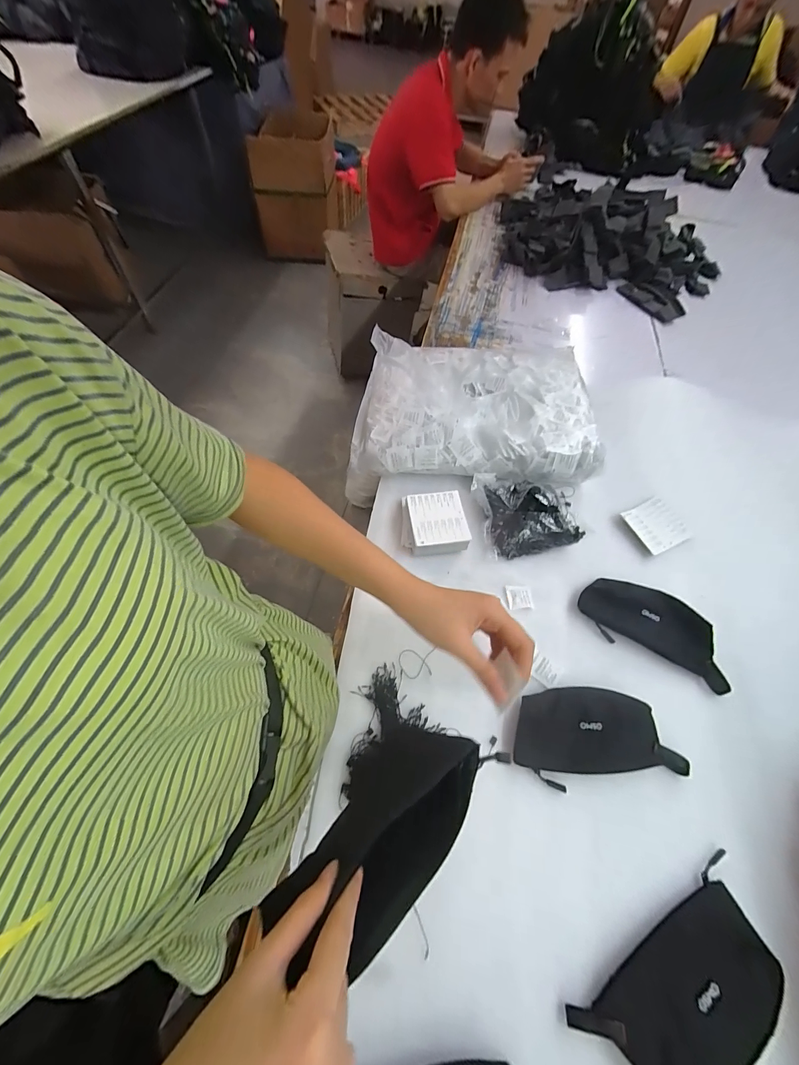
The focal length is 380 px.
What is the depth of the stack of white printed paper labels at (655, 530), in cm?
68.2
